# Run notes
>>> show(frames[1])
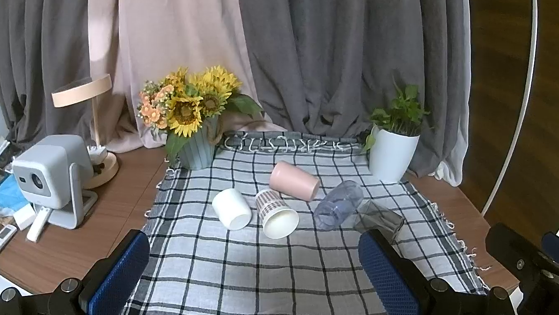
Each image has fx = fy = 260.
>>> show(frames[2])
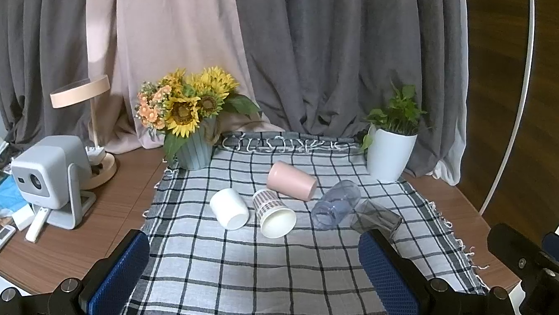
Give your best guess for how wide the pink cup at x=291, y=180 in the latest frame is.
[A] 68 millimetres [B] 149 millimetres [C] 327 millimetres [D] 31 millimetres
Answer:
A
